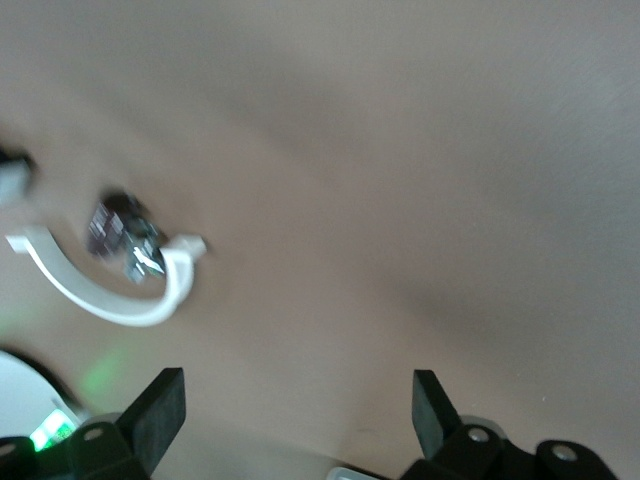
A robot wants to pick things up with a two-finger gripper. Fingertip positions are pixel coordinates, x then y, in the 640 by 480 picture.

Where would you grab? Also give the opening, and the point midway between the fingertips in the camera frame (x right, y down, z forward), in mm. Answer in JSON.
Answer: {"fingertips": [[144, 286], [155, 328]], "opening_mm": 56, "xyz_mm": [-173, 64, 385]}

